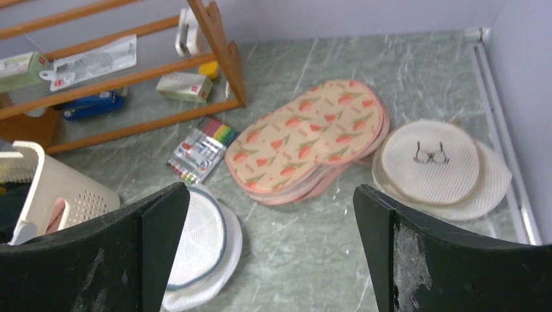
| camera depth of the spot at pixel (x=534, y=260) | 4.4 cm |
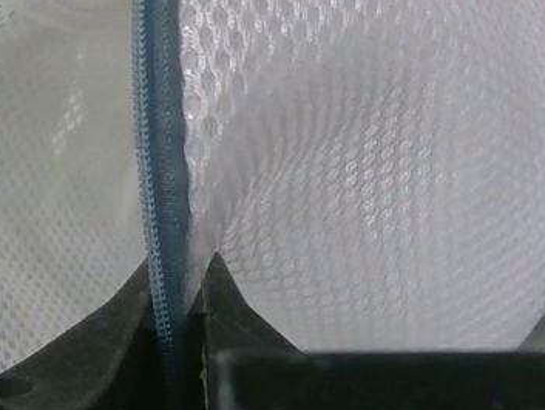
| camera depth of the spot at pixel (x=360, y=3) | 12.5 cm |
